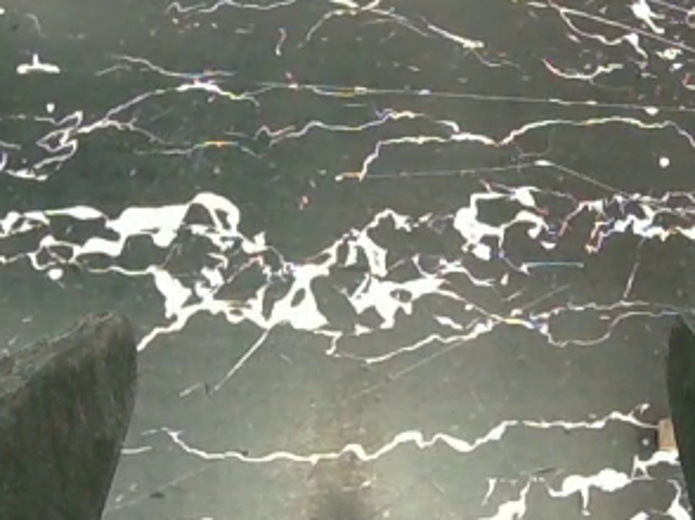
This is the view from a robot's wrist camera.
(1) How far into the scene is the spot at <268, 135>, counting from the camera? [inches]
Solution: 16.0in.
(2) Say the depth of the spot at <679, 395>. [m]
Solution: 0.140m.
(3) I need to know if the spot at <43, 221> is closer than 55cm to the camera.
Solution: Yes.
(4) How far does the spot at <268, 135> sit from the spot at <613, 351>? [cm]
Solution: 17.6cm.
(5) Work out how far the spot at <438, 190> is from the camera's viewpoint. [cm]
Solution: 40.9cm.
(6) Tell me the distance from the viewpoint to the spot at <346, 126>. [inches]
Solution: 16.2in.
